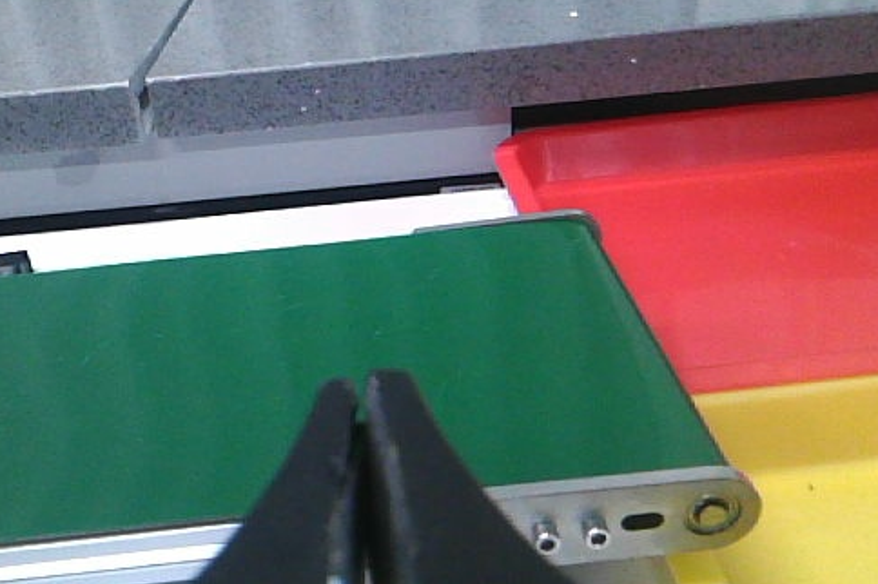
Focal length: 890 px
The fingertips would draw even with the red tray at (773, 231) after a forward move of 14.0 in.
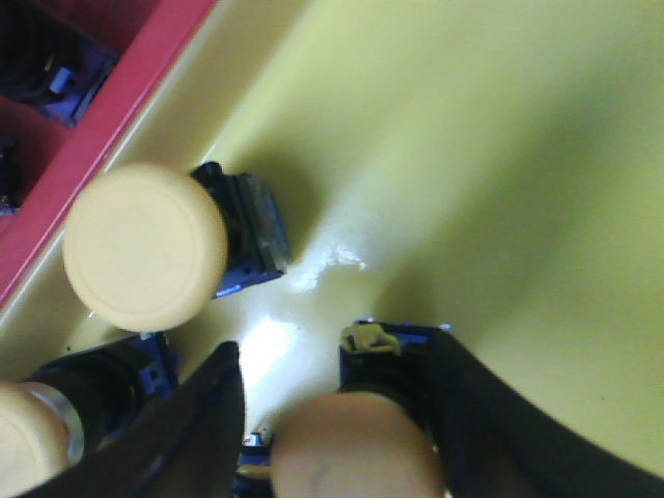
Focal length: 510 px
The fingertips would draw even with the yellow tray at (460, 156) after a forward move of 3.2 in.
